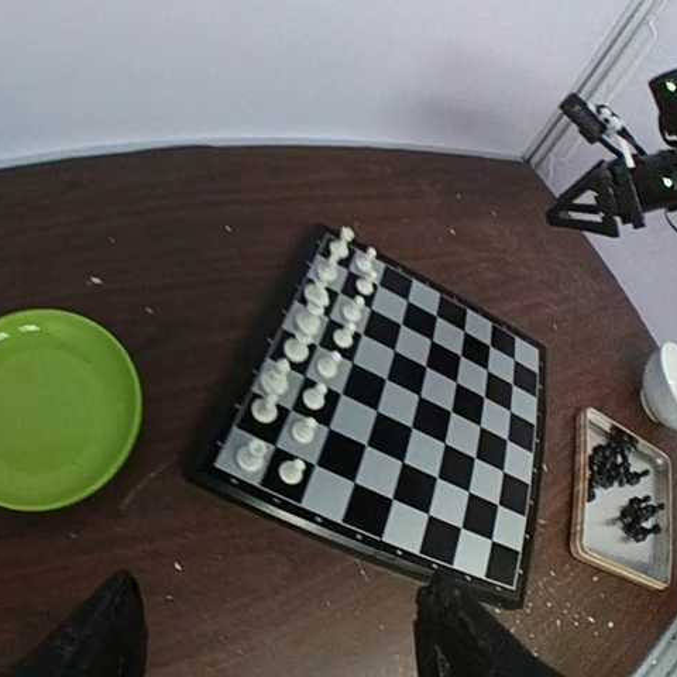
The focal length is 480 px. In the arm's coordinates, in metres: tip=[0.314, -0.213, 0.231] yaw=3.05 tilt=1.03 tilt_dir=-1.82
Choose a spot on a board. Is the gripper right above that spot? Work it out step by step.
Board: at (422, 459)
Going straight down, the gripper lands at: (192, 617)
Offset right in the image ≈ 0.166 m
Offset up in the image ≈ 0.121 m
Image right, in the arm's axes = (cos(yaw), sin(yaw)) = (cos(3.05), sin(3.05)) = (-0.996, 0.091)
Image up, in the arm's axes = (-sin(yaw), cos(yaw)) = (-0.091, -0.996)
Move = offset right × image right + offset up × image up = 0.166 × (-0.996, 0.091) + 0.121 × (-0.091, -0.996) = (-0.176, -0.105) m
New position = tip + move = (0.314, -0.213) + (-0.176, -0.105) = (0.138, -0.318) m
Distance to move = √((-0.176)² + (-0.105)²) = 0.205 m
Lined up (within 0.02 m)? 0.205 ≥ 0.02, so no
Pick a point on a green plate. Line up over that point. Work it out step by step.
Green plate: at (40, 395)
Going straight down, the gripper lands at: (192, 617)
Offset right in the image ≈ -0.124 m
Offset up in the image ≈ 0.136 m
Image right, in the arm's axes = (cos(yaw), sin(yaw)) = (cos(3.05), sin(3.05)) = (-0.996, 0.091)
Image up, in the arm's axes = (-sin(yaw), cos(yaw)) = (-0.091, -0.996)
Move = offset right × image right + offset up × image up = -0.124 × (-0.996, 0.091) + 0.136 × (-0.091, -0.996) = (0.111, -0.147) m
New position = tip + move = (0.314, -0.213) + (0.111, -0.147) = (0.425, -0.360) m
Distance to move = √(0.111² + (-0.147)²) = 0.184 m
Lined up before the move (within 0.02 m)? 0.184 ≥ 0.02, so no
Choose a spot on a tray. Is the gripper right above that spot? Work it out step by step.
Tray: at (600, 543)
Going straight down, the gripper lands at: (192, 617)
Offset right in the image ≈ 0.387 m
Offset up in the image ≈ 0.045 m
Image right, in the arm's axes = (cos(yaw), sin(yaw)) = (cos(3.05), sin(3.05)) = (-0.996, 0.091)
Image up, in the arm's axes = (-sin(yaw), cos(yaw)) = (-0.091, -0.996)
Move = offset right × image right + offset up × image up = 0.387 × (-0.996, 0.091) + 0.045 × (-0.091, -0.996) = (-0.390, -0.010) m
New position = tip + move = (0.314, -0.213) + (-0.390, -0.010) = (-0.076, -0.223) m
Distance to move = √((-0.390)² + (-0.010)²) = 0.390 m
Lined up (within 0.02 m)? 0.390 ≥ 0.02, so no
